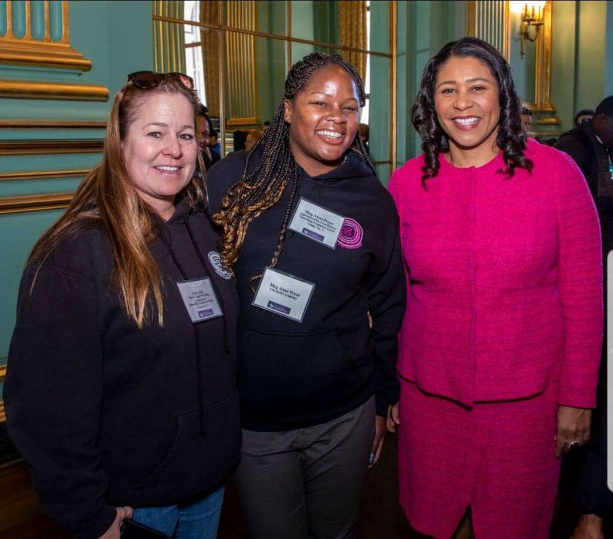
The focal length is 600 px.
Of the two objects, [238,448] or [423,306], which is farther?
[423,306]

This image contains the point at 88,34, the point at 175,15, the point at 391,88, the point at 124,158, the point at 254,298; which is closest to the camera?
the point at 124,158

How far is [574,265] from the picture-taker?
1576 mm

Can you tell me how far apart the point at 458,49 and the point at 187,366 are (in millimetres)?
1100

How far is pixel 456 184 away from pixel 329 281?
47 centimetres

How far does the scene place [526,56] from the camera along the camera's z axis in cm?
814

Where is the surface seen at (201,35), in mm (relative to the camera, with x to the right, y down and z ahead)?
(-863, -1929, 4977)

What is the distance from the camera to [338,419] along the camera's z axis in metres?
1.61

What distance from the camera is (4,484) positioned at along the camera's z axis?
9.19 feet

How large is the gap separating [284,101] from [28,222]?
6.70ft

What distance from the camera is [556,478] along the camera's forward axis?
5.63 ft

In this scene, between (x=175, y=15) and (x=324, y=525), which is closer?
(x=324, y=525)

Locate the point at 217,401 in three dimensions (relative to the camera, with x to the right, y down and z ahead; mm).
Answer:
(-191, 283, 1296)

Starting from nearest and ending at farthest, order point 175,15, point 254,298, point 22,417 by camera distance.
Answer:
point 22,417, point 254,298, point 175,15

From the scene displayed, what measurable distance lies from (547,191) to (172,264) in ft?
3.19

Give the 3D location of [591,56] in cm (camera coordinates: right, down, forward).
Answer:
(397, -297, 843)

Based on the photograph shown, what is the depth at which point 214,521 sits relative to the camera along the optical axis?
144 cm

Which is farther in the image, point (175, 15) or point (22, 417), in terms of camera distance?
point (175, 15)

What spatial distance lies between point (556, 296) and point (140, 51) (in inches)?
128

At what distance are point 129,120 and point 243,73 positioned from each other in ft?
14.0

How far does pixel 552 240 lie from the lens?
1.58 m

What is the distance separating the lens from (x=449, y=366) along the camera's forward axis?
1.65 m

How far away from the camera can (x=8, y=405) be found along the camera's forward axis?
3.54ft
